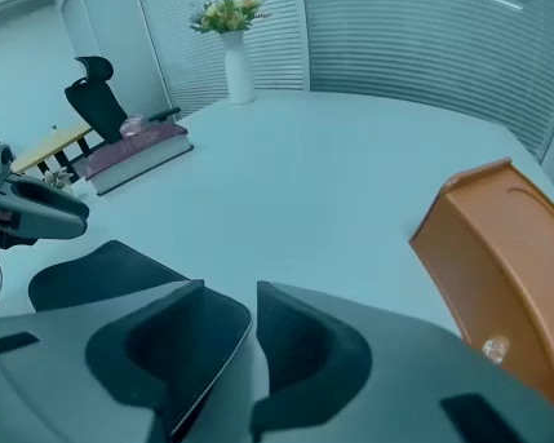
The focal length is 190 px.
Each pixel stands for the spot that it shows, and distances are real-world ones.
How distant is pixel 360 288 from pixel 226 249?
0.13m

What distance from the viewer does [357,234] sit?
0.683 ft

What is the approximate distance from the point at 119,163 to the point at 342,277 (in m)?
0.38

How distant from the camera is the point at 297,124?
1.341 ft

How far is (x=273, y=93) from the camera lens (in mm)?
637

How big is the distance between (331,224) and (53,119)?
3.58m

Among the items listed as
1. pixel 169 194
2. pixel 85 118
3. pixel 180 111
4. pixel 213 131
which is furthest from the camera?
pixel 180 111

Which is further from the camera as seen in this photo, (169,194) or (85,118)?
(85,118)

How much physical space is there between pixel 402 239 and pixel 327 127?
0.29 m

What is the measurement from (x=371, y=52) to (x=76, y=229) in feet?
3.20

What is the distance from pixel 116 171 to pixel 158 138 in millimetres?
105

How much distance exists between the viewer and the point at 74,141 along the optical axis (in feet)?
2.24

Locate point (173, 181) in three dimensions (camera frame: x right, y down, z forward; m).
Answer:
(-0.170, -0.064, 0.287)

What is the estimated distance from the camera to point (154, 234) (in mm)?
212

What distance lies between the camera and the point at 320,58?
656 millimetres

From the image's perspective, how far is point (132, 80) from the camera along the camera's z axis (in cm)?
114.6

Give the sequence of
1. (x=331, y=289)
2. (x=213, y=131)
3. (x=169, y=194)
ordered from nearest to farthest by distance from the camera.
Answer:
(x=331, y=289) < (x=169, y=194) < (x=213, y=131)

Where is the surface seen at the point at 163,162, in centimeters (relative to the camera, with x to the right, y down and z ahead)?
(-22.5, -11.5, 33.0)

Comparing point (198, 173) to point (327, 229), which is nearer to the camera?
point (327, 229)

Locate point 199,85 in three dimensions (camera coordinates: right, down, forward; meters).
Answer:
(-0.465, -0.863, 0.979)

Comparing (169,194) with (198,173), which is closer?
(169,194)

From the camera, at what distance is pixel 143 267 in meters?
0.18

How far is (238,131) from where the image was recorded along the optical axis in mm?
408
